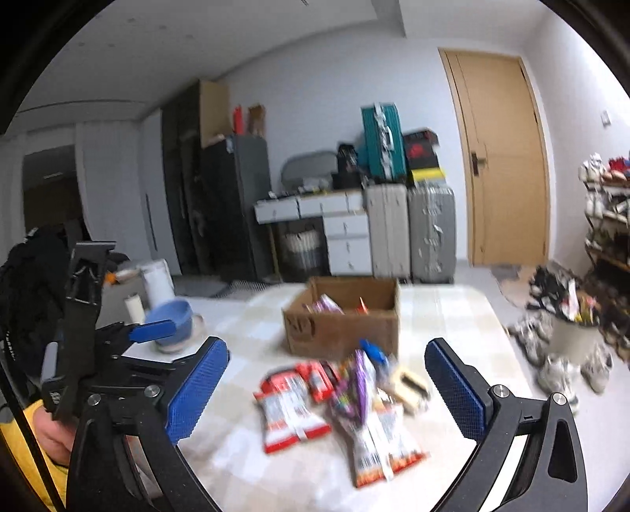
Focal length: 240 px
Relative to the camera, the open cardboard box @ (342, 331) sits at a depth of 1.4 feet.
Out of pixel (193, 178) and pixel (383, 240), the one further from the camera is pixel (193, 178).
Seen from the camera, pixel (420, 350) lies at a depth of 1.5 feet.
